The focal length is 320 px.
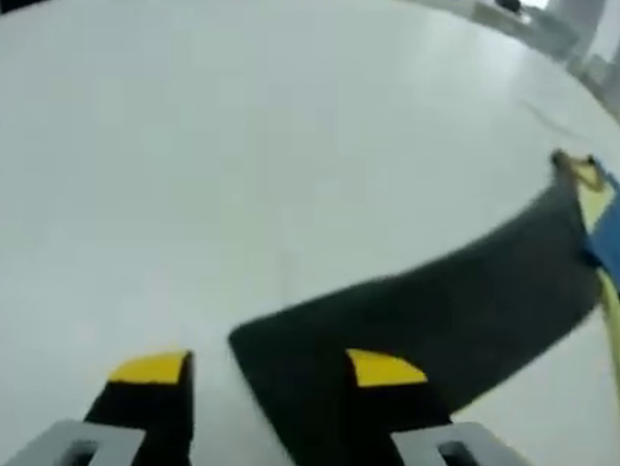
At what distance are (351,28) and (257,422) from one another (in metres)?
0.519

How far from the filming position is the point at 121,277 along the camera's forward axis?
0.490 ft

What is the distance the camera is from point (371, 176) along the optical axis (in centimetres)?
23.1

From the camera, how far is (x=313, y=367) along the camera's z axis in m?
0.142

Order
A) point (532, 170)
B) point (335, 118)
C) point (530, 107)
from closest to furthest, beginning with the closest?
point (335, 118) < point (532, 170) < point (530, 107)

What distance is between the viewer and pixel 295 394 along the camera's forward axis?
13.4 cm

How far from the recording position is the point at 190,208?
184 mm

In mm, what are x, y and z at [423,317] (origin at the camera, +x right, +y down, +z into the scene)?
(63, 46, 166)

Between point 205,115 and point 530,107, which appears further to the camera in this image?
point 530,107

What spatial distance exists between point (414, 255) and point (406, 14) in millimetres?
671

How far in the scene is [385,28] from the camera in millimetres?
477

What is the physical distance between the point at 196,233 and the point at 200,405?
0.094m

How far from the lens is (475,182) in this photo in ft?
0.838

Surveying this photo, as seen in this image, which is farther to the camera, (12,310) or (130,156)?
(130,156)

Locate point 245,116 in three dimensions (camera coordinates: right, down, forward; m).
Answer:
(-0.051, -0.093, 0.246)

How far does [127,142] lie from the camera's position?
0.206 meters

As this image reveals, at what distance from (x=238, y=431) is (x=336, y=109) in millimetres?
257

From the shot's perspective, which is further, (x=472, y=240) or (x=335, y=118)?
(x=335, y=118)

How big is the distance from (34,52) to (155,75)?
268mm

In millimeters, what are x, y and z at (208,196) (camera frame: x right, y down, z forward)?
(-62, -22, 192)

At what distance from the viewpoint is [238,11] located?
416mm

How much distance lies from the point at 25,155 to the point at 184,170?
14.7 centimetres

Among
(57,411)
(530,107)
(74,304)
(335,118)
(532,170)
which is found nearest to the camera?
(57,411)
